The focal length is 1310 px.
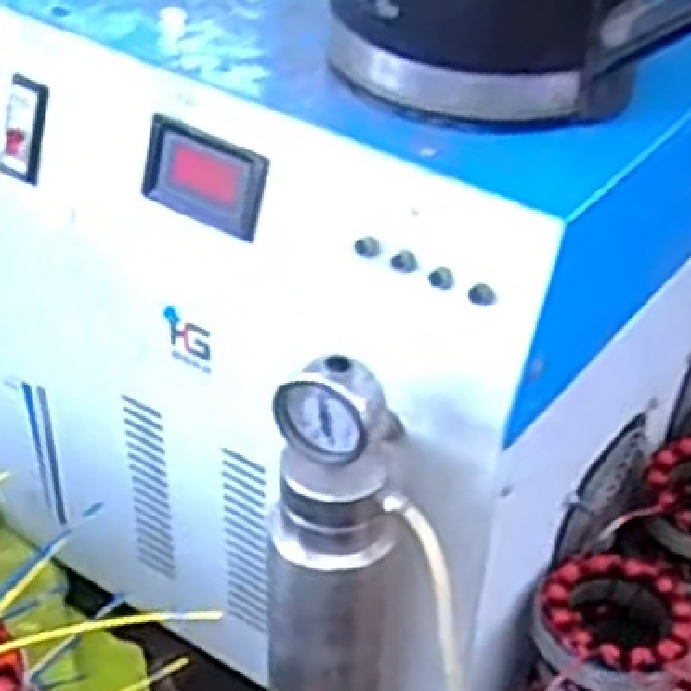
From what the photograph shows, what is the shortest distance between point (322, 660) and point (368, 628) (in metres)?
0.030

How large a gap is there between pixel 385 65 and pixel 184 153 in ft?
0.351

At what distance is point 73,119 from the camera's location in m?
0.665

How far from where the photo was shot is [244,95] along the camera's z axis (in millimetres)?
612

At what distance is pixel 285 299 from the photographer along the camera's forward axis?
620mm

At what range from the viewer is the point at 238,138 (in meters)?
0.613

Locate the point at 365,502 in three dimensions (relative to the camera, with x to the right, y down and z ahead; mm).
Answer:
(9, 69, 574)

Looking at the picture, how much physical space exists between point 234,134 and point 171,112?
38 millimetres

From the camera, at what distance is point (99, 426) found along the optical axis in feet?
2.505

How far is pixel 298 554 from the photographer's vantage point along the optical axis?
59.2 cm

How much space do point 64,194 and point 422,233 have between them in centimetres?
21.3

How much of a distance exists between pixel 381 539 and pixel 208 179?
0.190 m

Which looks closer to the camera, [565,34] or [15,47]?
[565,34]

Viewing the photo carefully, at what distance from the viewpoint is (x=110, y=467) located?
0.778 metres

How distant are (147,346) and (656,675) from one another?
0.313 metres

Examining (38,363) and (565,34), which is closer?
(565,34)

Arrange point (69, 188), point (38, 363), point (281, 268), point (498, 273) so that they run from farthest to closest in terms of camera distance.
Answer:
1. point (38, 363)
2. point (69, 188)
3. point (281, 268)
4. point (498, 273)

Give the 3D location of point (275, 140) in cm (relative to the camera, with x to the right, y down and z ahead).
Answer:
(-3.2, -9.3, 60.0)

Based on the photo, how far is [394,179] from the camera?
570 mm

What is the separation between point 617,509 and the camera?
750mm

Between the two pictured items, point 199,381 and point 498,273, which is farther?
point 199,381

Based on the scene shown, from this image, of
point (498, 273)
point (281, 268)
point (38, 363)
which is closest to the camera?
point (498, 273)

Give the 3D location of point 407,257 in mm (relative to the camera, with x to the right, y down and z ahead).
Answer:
(27, -38, 576)
